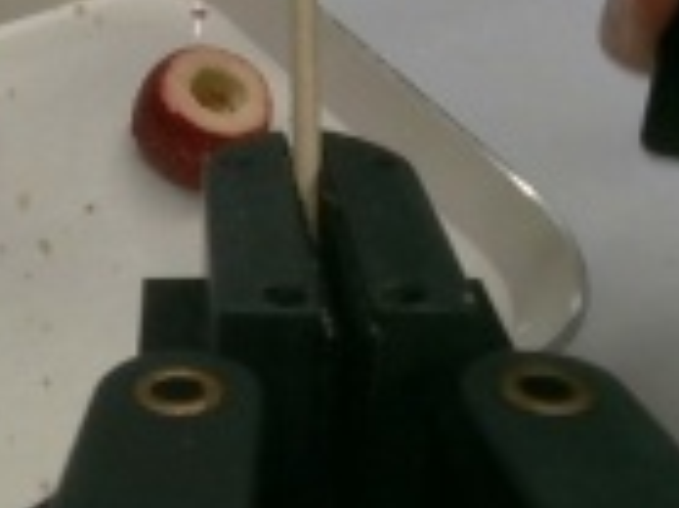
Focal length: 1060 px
Query: What's the z-distance of the surface at <613, 310> from the camera, in cm? No need to be exact. Tell me briefly.
Result: About 25 centimeters from the camera.
Query: Report the depth value at the surface at <178, 437>. (Unit: cm) No need to be exact. Tell me briefly.
Result: Depth: 7 centimeters.
Query: How far from the camera would you say the surface at <388, 417> is, in cm? No need to be exact. Tell me briefly.
Result: 8 centimeters from the camera.
Query: The surface at <41, 197> closer than 40 centimeters to the lens? True or false?
Result: True
